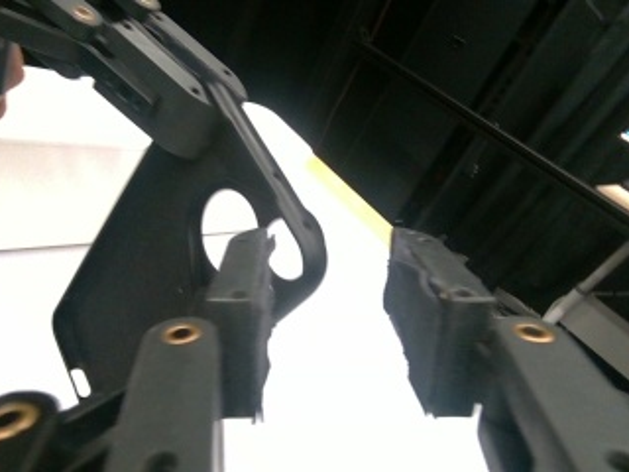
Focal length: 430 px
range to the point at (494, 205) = 2.048 metres
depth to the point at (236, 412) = 0.075 metres
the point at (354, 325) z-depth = 0.386 metres
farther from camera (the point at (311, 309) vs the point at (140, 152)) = the point at (311, 309)
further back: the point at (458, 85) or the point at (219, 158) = the point at (458, 85)
